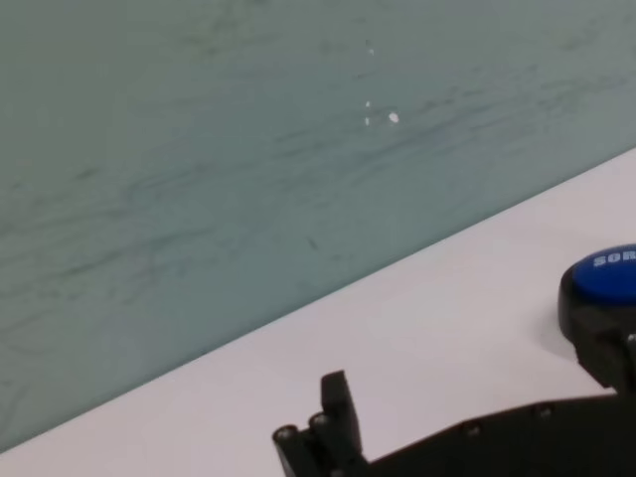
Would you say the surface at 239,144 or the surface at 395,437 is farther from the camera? The surface at 239,144.
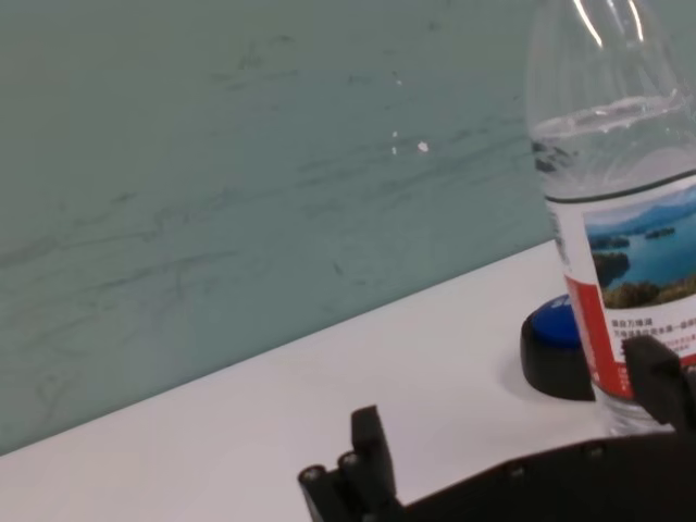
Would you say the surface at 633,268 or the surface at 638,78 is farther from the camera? The surface at 638,78.
